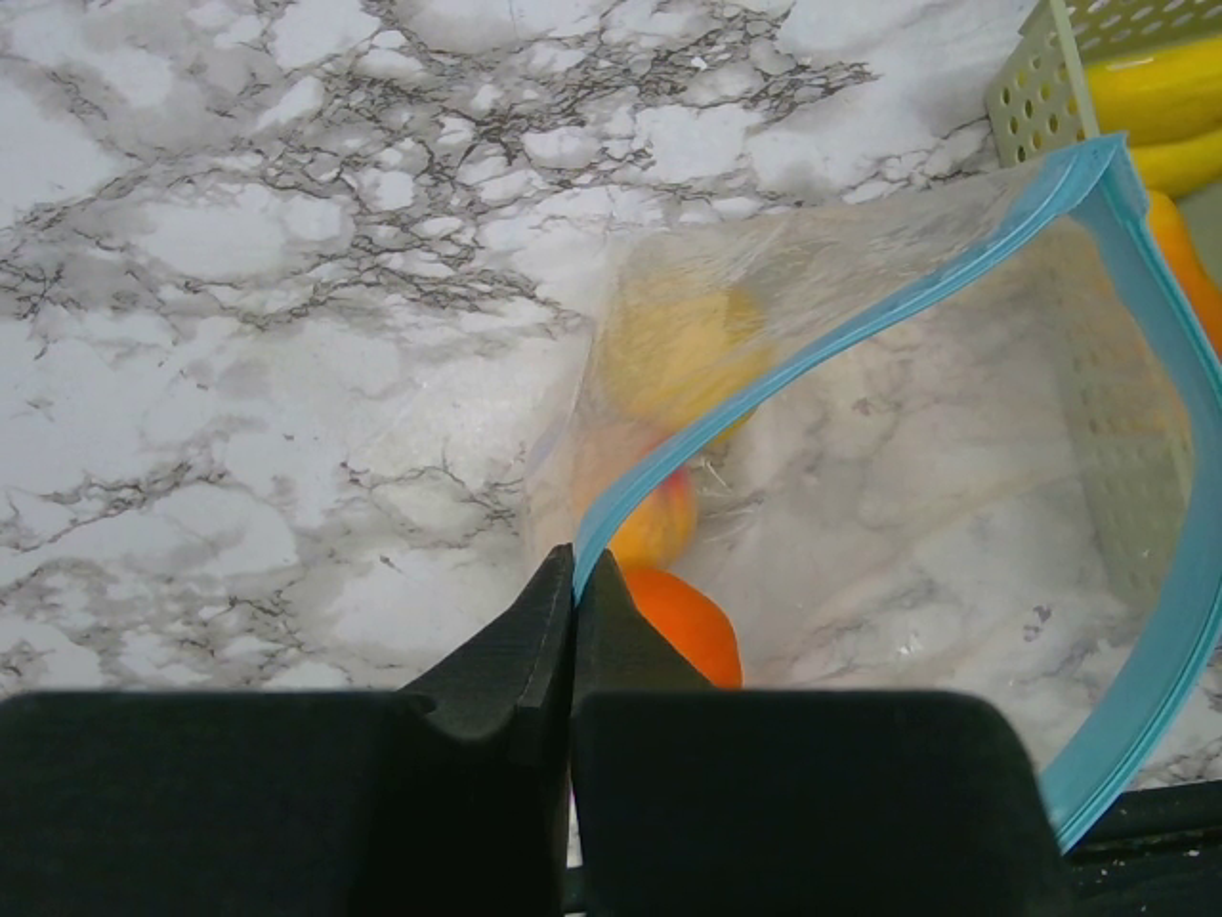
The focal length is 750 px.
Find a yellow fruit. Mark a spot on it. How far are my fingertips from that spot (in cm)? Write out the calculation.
Where the fingertips would meet: pixel (583, 562), depth: about 14.9 cm
Yellow fruit: pixel (1159, 94), depth: about 31.3 cm
Forward = object depth - fingertip depth = 31.3 - 14.9 = 16.4 cm
Right of the fingertips: about 23.6 cm
Down from the fingertips: about -17.7 cm
Straight-line distance = sqrt(forward^2 + right^2 + down^2) = sqrt(16.4^2 + 23.6^2 + (-17.7)^2) = 33.8 cm
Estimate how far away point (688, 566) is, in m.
0.38
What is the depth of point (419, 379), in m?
0.39
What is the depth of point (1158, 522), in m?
0.32
